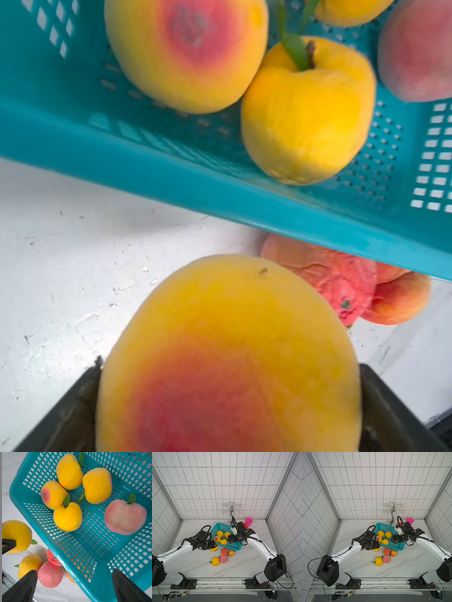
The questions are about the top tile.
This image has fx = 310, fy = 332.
Estimate depth: the yellow-orange peach at (228, 305). Measure in centimeters. Number only.

7.4

Aligning with the yellow-orange peach at (228, 305). Lateral correction? Vertical correction? Measure in centimeters. Number only. Positive means right and down.

(0.2, -3.4)

